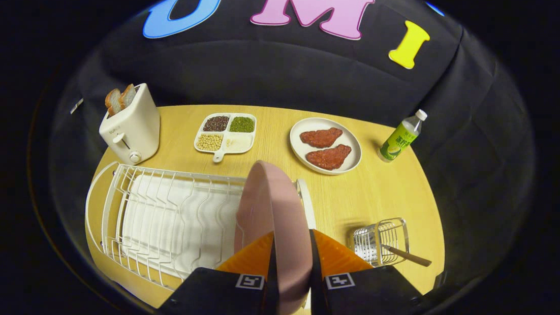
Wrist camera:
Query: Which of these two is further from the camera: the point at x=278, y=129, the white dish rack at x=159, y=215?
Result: the point at x=278, y=129
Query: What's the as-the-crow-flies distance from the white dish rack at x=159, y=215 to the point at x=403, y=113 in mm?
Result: 1065 mm
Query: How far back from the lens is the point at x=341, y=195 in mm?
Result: 350 mm
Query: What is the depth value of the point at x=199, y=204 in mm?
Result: 286 mm
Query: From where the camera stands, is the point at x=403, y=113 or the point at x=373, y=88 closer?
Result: the point at x=373, y=88
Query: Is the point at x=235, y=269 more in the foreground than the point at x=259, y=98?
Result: yep
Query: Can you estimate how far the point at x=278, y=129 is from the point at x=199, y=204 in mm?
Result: 303 mm
